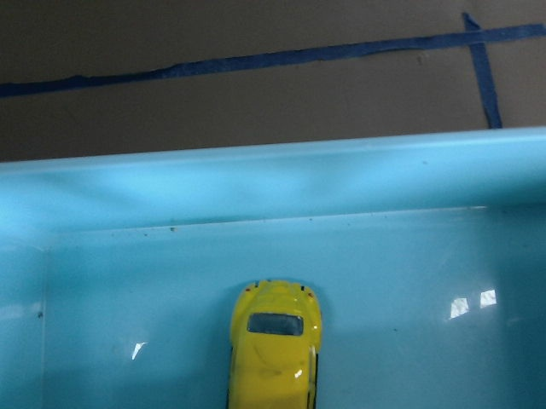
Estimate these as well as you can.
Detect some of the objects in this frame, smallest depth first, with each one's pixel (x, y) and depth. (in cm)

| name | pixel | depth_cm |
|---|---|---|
| yellow toy car | [275, 332] | 19.1 |
| light blue plastic bin | [122, 278] | 22.9 |

